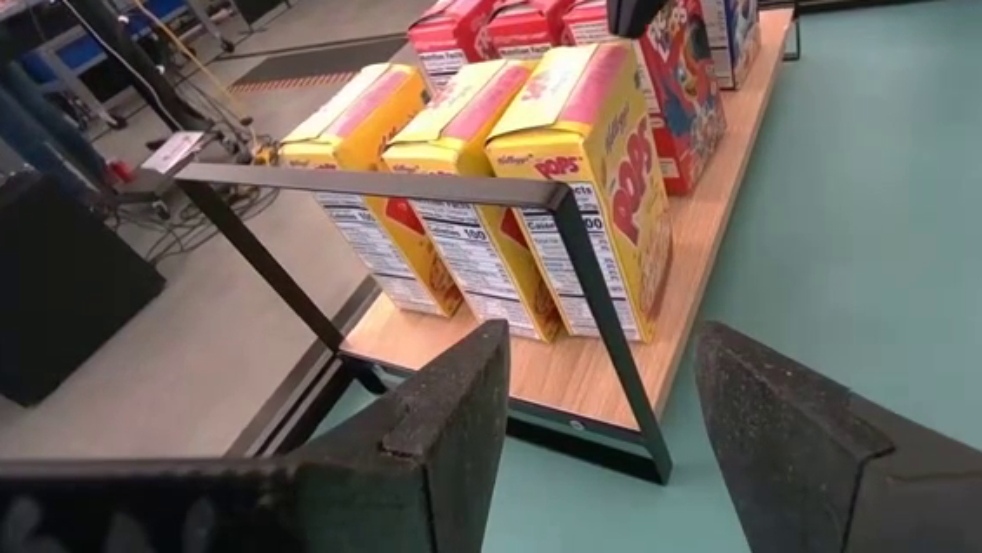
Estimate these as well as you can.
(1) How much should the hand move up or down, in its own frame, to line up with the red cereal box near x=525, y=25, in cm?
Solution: Move 6.3cm up.
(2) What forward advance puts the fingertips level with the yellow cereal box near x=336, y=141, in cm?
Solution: Roughly 15.6cm.
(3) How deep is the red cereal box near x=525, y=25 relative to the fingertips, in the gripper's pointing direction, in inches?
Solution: 8.9in from the fingertips.
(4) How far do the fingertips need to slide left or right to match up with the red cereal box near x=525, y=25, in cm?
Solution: 2.5cm left, approximately.
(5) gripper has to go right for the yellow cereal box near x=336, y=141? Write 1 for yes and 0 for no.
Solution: 0
